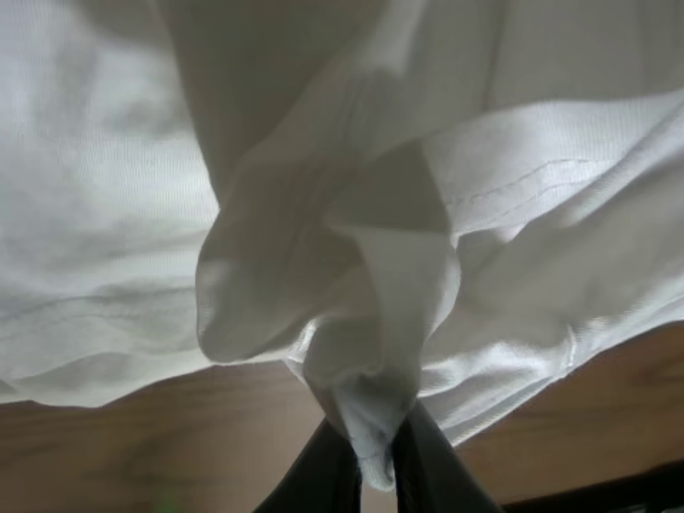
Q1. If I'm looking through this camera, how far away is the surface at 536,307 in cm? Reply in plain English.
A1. About 18.7 cm from the camera.

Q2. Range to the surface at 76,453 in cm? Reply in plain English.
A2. That's 22.7 cm.

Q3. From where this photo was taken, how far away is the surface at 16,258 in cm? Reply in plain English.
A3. It's about 13.7 cm away.

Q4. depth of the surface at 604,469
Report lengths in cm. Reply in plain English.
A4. Approximately 35.0 cm.

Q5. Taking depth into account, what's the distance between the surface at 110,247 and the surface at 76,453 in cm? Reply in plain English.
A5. Best guess: 14.1 cm.

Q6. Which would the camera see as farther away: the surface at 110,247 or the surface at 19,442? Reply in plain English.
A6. My answer is the surface at 19,442.

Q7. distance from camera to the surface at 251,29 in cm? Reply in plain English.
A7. Roughly 11.3 cm from the viewpoint.

